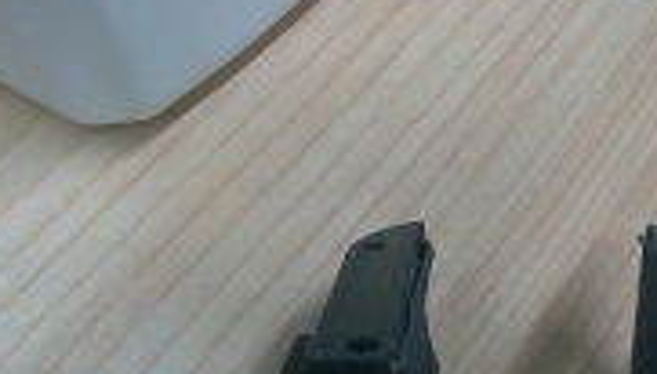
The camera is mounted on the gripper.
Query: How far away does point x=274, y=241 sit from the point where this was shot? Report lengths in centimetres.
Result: 11.9 centimetres
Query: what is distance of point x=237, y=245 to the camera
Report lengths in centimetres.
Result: 11.9 centimetres
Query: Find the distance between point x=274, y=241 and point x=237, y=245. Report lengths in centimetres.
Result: 0.5 centimetres
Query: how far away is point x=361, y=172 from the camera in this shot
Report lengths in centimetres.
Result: 12.5 centimetres
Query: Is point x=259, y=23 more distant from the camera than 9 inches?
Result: Nope
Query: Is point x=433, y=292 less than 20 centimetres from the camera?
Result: Yep
